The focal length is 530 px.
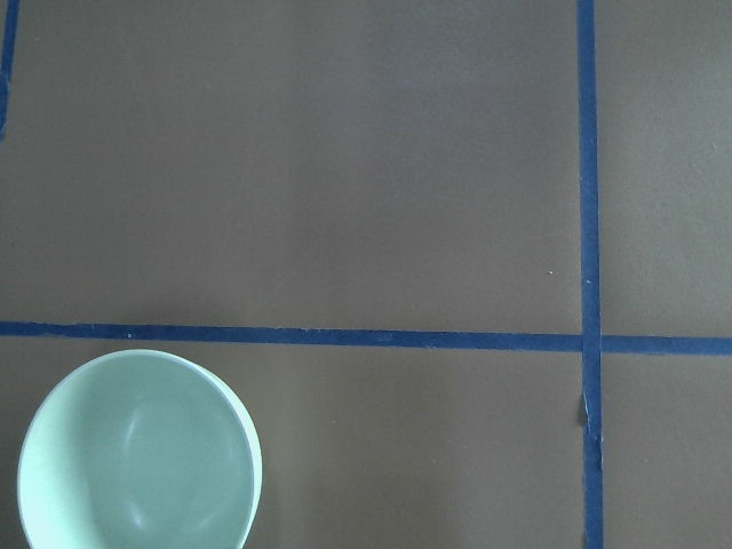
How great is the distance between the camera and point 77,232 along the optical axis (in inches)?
14.17

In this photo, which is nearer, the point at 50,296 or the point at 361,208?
the point at 361,208

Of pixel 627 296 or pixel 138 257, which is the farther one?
pixel 138 257

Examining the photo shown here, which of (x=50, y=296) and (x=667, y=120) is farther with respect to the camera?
(x=50, y=296)

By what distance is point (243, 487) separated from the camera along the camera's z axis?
1.036 ft

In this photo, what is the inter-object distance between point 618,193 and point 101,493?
1.194ft

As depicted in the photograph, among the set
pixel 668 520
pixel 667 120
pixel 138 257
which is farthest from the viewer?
pixel 138 257

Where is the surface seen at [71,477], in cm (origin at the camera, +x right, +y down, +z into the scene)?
(-17.7, 12.3, 31.5)

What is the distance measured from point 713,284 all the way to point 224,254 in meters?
0.296

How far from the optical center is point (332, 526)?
0.320 metres

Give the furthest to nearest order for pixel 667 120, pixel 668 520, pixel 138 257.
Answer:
pixel 138 257, pixel 667 120, pixel 668 520

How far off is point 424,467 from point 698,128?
0.260m

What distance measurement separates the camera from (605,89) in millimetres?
323

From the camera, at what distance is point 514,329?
1.038 ft

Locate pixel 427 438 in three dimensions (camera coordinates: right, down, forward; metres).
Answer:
(0.036, 0.099, 0.317)

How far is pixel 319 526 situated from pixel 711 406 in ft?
0.783

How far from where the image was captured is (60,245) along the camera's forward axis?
361 mm

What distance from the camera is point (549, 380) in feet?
1.021

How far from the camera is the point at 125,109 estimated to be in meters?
0.364

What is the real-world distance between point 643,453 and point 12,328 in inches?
16.11

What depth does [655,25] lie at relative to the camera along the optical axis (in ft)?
1.060

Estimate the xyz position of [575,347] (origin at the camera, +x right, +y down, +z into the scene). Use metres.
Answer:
(0.123, 0.044, 0.311)

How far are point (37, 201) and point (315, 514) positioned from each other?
11.09 inches
